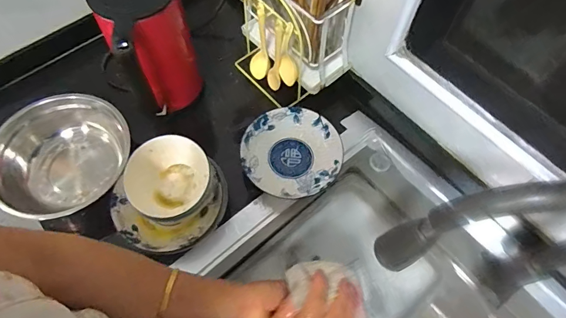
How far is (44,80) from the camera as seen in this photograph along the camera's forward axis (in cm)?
81.7

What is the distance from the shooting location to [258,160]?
0.702 m

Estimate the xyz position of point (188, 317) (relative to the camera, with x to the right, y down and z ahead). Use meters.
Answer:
(-0.104, 0.176, 0.430)

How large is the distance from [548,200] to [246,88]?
0.792 m

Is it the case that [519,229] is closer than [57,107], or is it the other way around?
[519,229]

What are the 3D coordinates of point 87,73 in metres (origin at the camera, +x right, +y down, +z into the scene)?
(-0.432, -0.189, 0.859)

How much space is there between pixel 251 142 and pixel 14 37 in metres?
0.501

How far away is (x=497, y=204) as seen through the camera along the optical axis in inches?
14.14

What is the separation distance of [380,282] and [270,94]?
40.8cm

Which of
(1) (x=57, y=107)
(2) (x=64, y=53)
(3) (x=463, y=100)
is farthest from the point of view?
(2) (x=64, y=53)

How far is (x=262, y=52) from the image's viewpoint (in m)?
0.752

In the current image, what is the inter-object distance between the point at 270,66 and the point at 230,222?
312 mm

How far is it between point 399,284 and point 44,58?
0.817 metres

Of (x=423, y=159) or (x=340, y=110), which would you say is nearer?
(x=423, y=159)

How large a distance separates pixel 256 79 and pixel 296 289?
46.2 cm

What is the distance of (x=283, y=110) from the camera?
72.2 centimetres

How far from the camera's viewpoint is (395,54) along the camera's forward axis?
63.8cm

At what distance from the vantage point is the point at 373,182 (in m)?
0.706

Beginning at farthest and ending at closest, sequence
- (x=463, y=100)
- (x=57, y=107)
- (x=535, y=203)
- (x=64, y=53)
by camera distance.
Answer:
(x=64, y=53) → (x=57, y=107) → (x=463, y=100) → (x=535, y=203)

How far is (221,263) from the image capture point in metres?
0.633

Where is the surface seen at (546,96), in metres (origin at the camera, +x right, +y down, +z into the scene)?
(0.433, -0.103, 0.637)

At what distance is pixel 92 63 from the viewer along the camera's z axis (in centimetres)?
85.4

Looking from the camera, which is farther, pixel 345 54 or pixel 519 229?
pixel 345 54
